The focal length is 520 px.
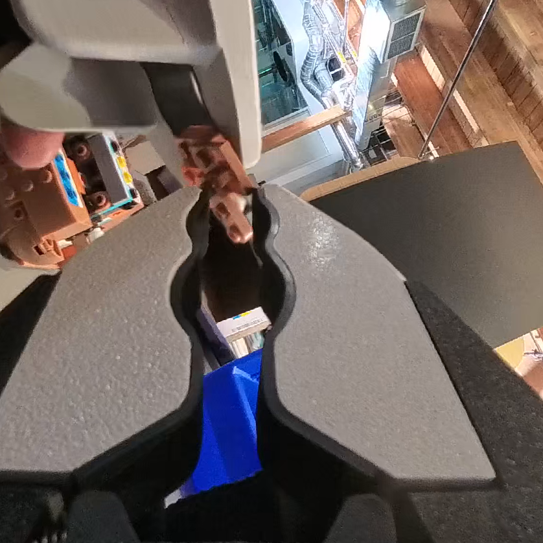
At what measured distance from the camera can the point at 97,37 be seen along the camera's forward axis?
0.372ft

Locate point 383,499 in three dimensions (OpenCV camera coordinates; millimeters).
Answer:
(13, 27, 66)

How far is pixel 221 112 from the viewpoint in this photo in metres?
0.14

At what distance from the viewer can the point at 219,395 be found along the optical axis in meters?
0.32

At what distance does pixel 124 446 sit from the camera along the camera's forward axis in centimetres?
6.7

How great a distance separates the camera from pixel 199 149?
0.450 ft

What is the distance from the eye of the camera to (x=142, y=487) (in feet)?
0.24

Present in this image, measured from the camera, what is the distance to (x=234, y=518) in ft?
0.44

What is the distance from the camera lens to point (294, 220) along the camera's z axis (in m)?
0.11

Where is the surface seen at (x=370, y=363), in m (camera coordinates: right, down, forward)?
(0.014, 0.013, 0.082)

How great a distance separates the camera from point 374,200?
77.9cm
